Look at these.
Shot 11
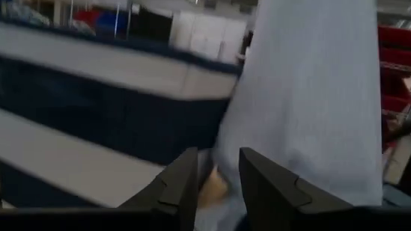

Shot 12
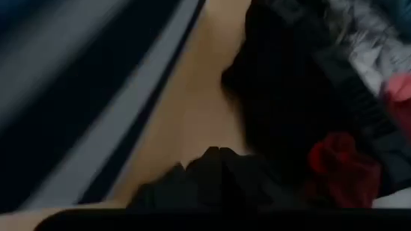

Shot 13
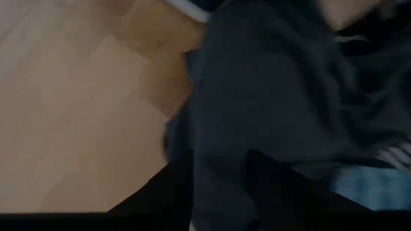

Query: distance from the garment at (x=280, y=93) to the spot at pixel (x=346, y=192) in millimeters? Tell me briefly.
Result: Roughly 75 millimeters in a straight line.
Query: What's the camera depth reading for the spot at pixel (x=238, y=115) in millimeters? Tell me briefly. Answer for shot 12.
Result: Roughly 332 millimeters from the viewpoint.
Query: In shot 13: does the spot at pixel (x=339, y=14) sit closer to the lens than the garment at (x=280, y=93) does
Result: no
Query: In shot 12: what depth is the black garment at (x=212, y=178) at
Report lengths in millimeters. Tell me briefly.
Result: 75 millimeters from the camera.
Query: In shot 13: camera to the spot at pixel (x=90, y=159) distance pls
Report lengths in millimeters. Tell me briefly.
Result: Maybe 179 millimeters.
